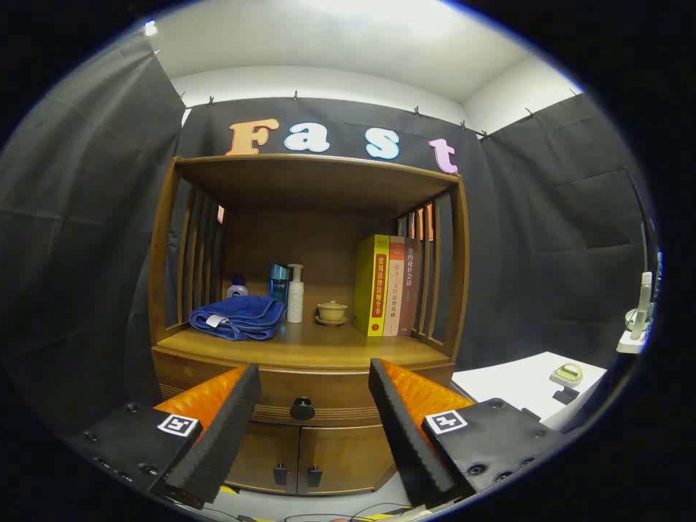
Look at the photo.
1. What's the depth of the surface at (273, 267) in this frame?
The camera is 63.3 cm from the surface at (273, 267).
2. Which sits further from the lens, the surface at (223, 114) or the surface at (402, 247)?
The farther one is the surface at (223, 114).
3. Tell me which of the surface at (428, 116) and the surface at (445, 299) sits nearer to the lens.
Should be the surface at (445, 299).
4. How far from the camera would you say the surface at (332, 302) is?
Around 66.6 cm.
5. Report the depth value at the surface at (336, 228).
It's about 74.6 cm away.
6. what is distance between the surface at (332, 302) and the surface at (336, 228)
That's roughly 26.8 cm.
